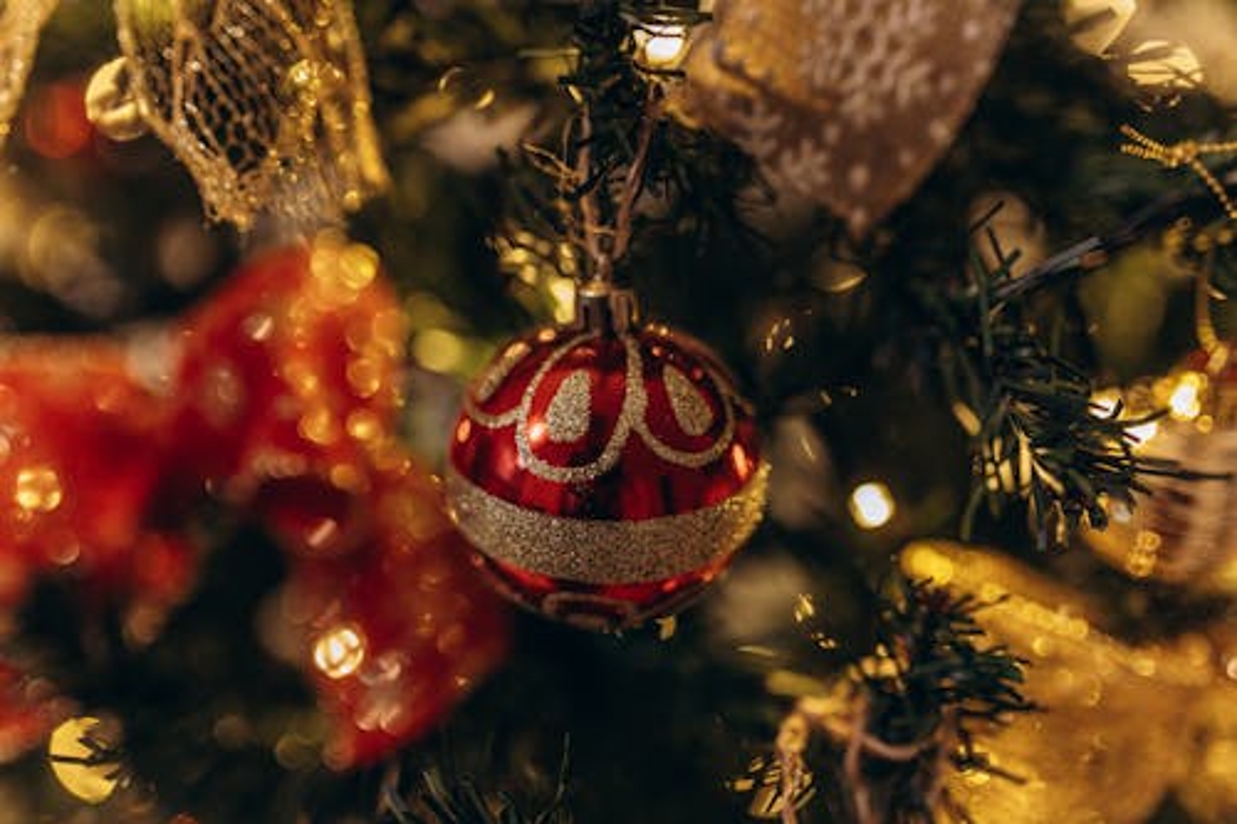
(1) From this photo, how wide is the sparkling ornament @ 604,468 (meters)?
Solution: 0.072 m wide.
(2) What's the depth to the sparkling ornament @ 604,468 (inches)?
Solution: 12.6 in from the camera.
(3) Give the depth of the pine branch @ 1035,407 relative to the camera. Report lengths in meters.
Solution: Its depth is about 0.331 m.
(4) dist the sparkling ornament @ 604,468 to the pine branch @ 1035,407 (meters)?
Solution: About 0.101 m apart.
